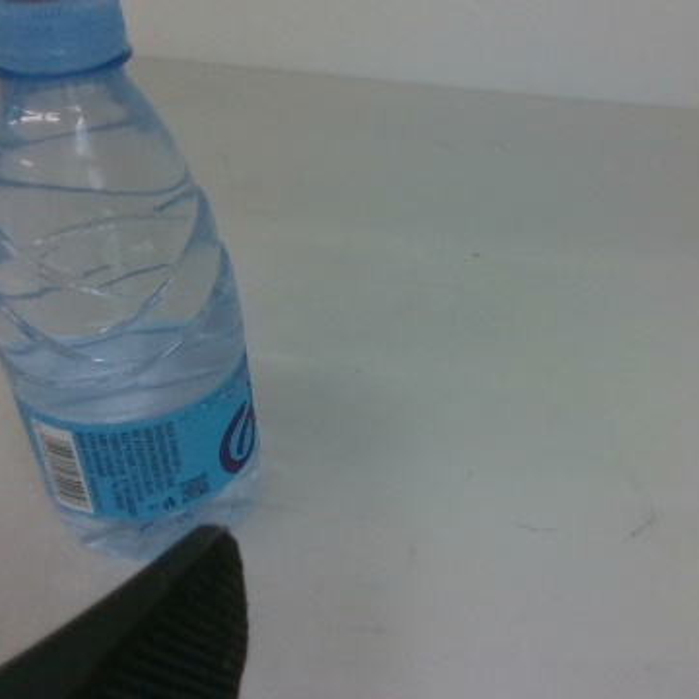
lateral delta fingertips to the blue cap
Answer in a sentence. Compared with the fingertips, the blue cap sits off to the side by 9.5 centimeters to the left.
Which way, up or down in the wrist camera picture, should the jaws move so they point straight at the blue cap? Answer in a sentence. To point straight at the blue cap, the robot's hand shifts in its camera picture up.
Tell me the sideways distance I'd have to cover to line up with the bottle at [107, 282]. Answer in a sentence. The side offset from the fingertips to the bottle at [107, 282] works out to 9.5 centimeters to the left.
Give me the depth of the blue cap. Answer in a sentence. From the lens, the blue cap is about 18.6 centimeters away.
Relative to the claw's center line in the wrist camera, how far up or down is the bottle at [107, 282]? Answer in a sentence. Relative to where the jaws point in the wrist view, the bottle at [107, 282] is 1.1 centimeters up.
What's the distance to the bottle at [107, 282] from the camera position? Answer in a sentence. The camera is separated from the bottle at [107, 282] by 21.7 centimeters.
